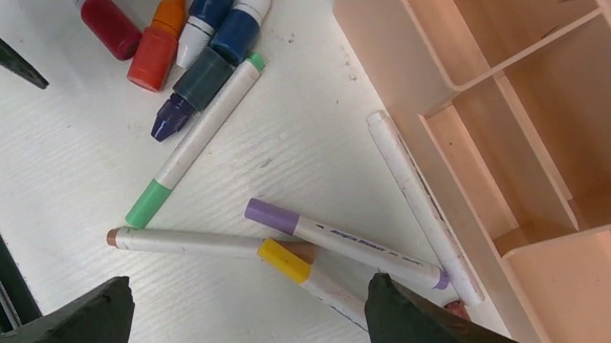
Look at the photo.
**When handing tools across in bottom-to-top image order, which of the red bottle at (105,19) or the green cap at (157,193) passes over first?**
the green cap

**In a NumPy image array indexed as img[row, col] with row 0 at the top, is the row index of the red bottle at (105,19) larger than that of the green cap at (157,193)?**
no

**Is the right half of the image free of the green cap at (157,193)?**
yes

